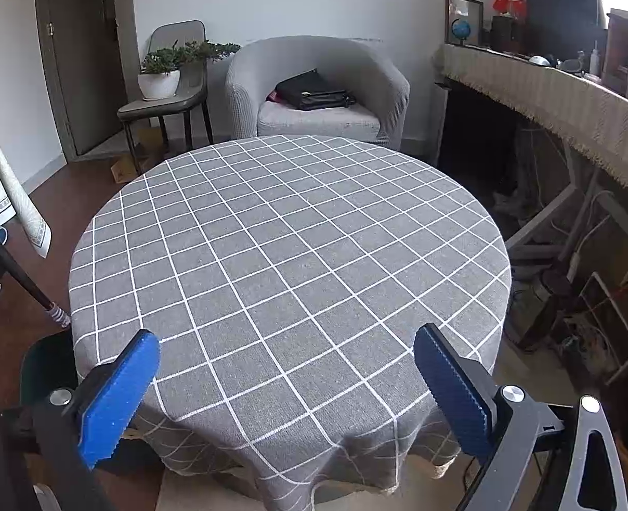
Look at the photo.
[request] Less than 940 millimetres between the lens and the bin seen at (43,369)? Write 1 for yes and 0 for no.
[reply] 1
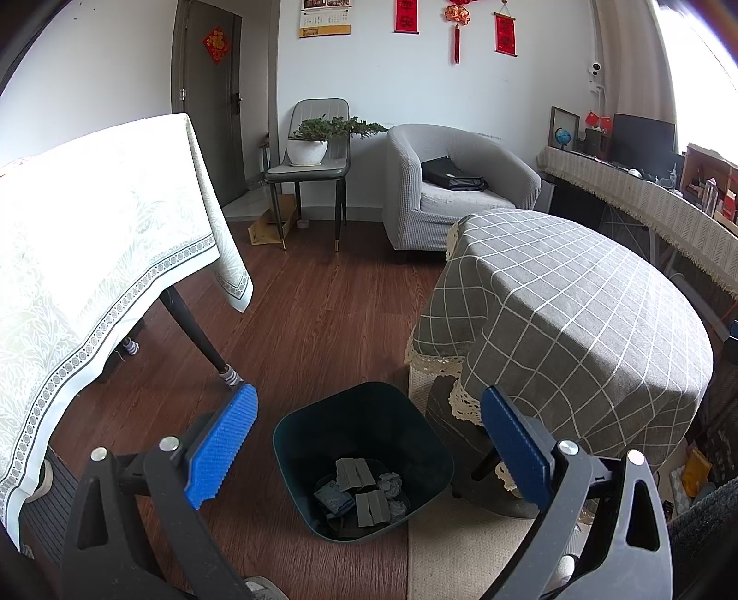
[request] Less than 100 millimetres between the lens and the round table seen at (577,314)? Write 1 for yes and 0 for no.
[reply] 0
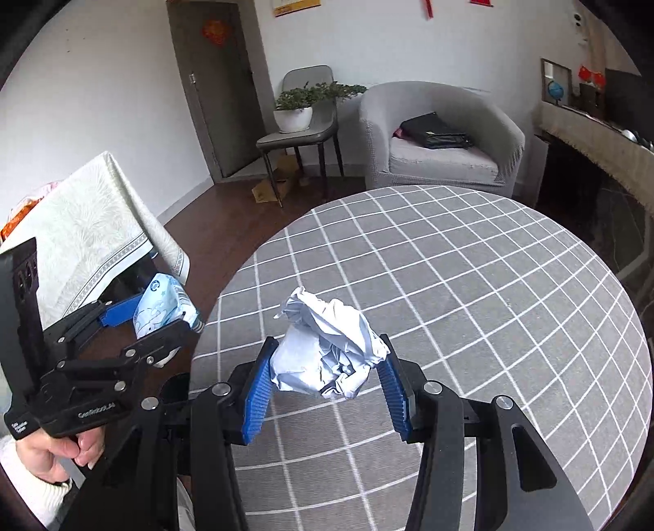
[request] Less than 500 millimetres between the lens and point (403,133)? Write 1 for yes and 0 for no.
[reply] 0
